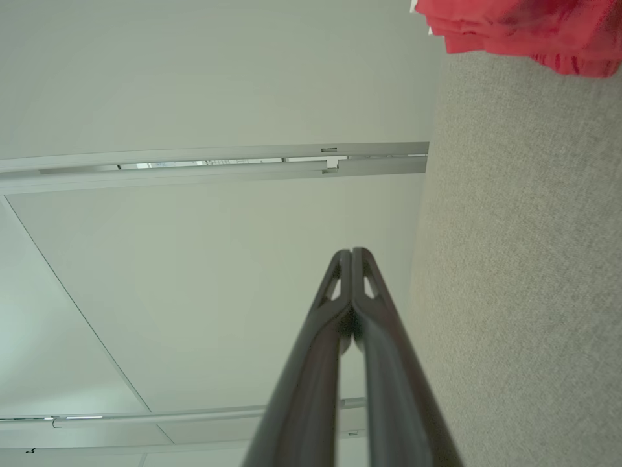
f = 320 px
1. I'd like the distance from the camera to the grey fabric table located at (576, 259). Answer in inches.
Its depth is about 5.8 in.
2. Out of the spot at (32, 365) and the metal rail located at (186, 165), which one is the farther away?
The spot at (32, 365).
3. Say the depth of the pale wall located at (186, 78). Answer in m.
Maybe 0.645 m.
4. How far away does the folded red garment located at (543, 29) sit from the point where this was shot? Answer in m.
0.101 m from the camera.
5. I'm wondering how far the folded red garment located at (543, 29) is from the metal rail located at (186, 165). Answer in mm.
Around 735 mm.
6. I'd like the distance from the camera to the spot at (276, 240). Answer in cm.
The spot at (276, 240) sits about 84.4 cm away.
